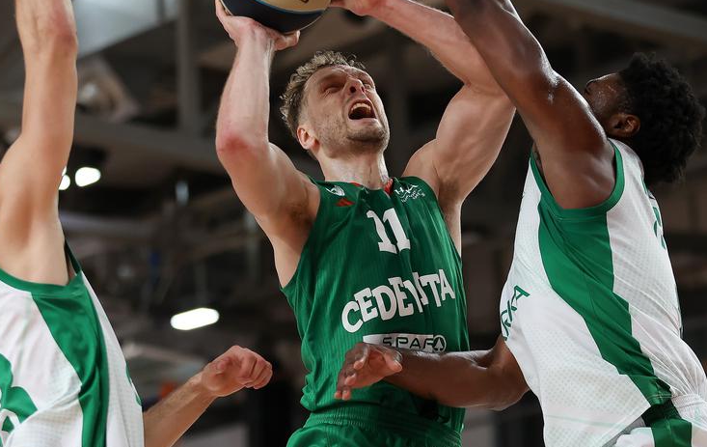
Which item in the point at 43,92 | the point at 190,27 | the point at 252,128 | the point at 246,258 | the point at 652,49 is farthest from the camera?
the point at 246,258

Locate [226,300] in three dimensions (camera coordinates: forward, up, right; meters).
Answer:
(21.37, -0.96, -1.58)

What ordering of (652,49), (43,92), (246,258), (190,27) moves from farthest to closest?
1. (246,258)
2. (652,49)
3. (190,27)
4. (43,92)

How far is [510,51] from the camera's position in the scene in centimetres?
509

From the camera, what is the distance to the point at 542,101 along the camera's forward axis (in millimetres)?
4986

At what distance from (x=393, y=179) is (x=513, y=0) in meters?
6.45

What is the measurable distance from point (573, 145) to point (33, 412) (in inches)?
67.8

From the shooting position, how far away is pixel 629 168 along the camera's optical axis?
17.0ft

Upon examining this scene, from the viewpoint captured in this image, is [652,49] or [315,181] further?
[652,49]

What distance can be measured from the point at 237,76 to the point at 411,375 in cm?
110

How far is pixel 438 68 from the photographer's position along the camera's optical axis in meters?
19.2

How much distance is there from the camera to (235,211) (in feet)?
67.7

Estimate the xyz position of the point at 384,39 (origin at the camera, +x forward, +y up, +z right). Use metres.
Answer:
(17.64, 1.90, 0.32)

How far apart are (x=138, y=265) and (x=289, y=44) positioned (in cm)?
1410

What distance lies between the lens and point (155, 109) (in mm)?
19310

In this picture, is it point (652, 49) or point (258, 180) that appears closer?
point (258, 180)

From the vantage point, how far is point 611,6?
1295 centimetres

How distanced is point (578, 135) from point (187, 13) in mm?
10348

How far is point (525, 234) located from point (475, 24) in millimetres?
651

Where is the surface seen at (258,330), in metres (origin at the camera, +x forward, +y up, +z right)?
(21.62, -1.35, -1.19)

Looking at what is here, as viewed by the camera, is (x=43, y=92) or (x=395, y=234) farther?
(x=395, y=234)

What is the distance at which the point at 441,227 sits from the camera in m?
5.93

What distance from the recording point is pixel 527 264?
5.20m
